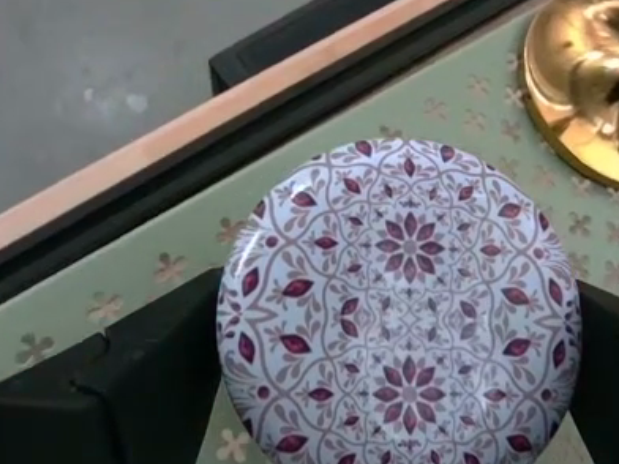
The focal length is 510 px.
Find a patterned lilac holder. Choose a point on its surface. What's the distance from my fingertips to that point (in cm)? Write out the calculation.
Where the fingertips would meet: pixel (386, 291), depth ≈ 11.0 cm
Patterned lilac holder: pixel (400, 324), depth ≈ 8.0 cm
Ahead = object depth - fingertip depth = 8.0 - 11.0 = -3.0 cm
Right of the fingertips ≈ -0.1 cm
Down from the fingertips ≈ 0.0 cm
Distance = √(ahead² + right² + down²) = √((-3.0)² + (-0.1)² + 0.0²) = 3.0 cm
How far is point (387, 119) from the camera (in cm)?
13.4
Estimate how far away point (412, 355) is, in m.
0.08
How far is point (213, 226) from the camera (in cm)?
11.8
